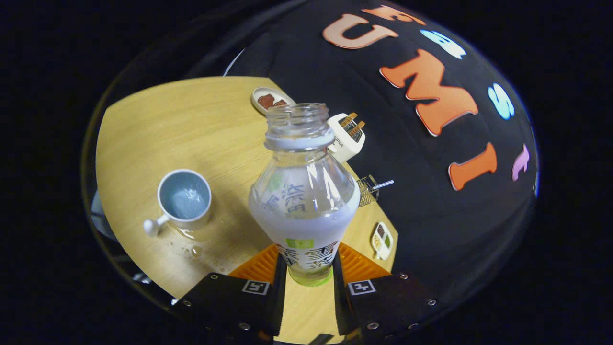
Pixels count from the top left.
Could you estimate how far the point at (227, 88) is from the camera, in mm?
That's 419 mm.
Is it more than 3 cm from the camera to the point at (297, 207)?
yes
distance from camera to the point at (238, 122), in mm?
Depth: 387 mm.
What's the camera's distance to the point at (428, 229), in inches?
22.6 in.
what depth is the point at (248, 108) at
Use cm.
Around 44.5 cm.
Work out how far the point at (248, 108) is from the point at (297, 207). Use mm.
Roughly 517 mm.
